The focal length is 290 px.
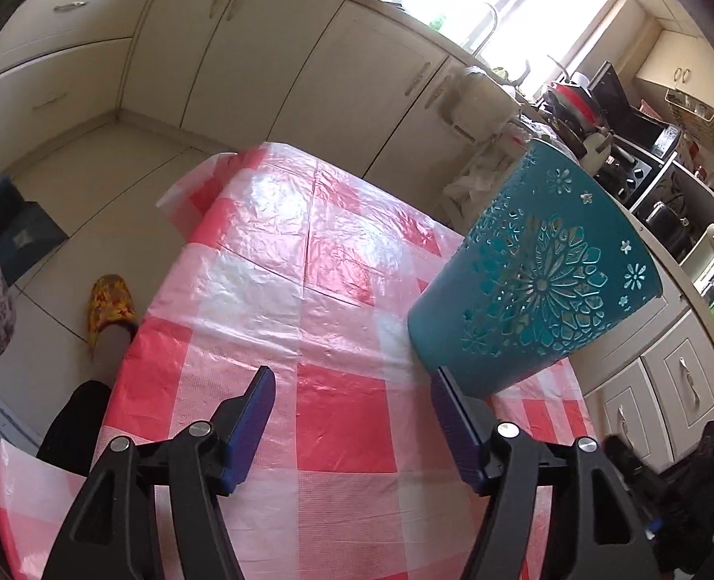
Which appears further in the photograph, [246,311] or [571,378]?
[571,378]

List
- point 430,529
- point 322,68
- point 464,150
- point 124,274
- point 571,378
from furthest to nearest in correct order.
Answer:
point 464,150 > point 322,68 > point 124,274 > point 571,378 > point 430,529

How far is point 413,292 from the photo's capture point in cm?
25.2

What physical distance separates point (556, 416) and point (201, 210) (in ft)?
1.631

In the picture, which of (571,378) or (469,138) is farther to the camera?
(469,138)

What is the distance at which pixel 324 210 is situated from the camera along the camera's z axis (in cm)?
26.0

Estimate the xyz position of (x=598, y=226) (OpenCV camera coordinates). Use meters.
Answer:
(0.116, -0.031, 0.103)

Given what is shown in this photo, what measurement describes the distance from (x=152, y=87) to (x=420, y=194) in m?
1.164

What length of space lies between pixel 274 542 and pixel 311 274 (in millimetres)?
160

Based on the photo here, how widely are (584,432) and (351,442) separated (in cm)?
35.2

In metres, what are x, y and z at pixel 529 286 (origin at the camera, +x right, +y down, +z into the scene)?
(0.092, -0.002, 0.138)

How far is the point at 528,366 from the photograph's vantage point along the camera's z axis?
0.158 m

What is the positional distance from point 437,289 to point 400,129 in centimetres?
86.5

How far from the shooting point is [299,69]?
0.748 metres

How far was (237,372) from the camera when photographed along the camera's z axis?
0.411 ft

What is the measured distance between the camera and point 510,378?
172 millimetres

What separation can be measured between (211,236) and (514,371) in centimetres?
21.1

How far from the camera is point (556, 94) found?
85.6 cm

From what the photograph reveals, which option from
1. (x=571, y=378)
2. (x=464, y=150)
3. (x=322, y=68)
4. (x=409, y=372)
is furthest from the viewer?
(x=464, y=150)

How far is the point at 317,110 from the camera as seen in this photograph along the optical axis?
0.850m

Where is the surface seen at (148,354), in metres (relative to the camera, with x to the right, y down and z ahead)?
(-0.092, 0.028, 0.104)

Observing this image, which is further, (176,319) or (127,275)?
(127,275)

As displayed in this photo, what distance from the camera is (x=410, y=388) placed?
179 mm
